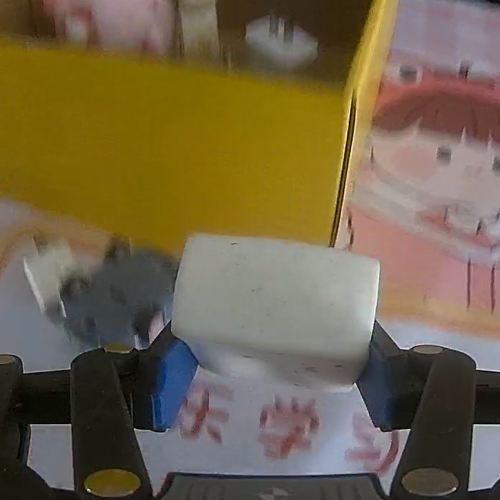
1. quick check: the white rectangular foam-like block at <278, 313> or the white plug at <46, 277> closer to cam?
white rectangular foam-like block
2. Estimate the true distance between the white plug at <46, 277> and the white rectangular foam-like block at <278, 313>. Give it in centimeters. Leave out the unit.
15.2
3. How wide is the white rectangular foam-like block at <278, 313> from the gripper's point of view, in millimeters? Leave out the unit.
29
